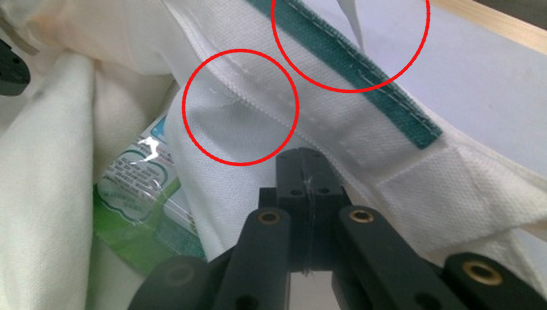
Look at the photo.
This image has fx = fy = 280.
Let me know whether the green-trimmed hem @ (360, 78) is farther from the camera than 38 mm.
yep
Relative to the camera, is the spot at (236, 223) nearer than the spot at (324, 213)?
nope
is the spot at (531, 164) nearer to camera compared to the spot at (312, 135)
nope
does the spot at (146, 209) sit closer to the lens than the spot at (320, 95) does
nope
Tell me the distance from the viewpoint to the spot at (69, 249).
approx. 133 mm
